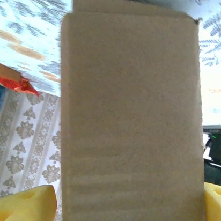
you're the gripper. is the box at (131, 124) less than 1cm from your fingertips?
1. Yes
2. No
2
